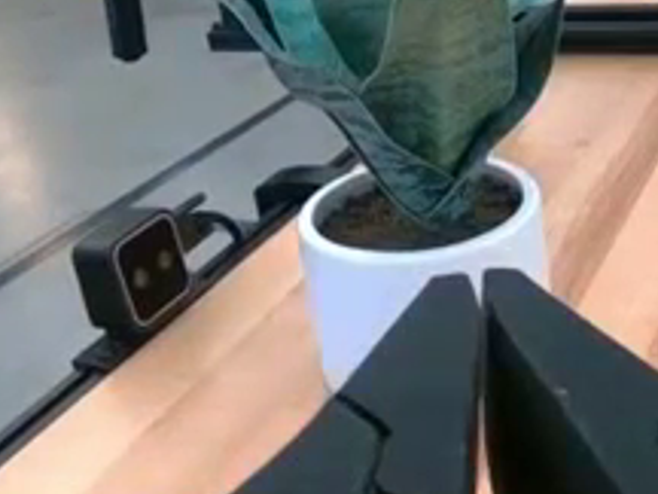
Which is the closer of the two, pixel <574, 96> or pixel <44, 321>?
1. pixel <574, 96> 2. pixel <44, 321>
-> 1.
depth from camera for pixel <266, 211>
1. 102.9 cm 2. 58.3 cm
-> 2.
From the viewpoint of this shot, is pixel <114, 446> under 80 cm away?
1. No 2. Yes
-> 2.
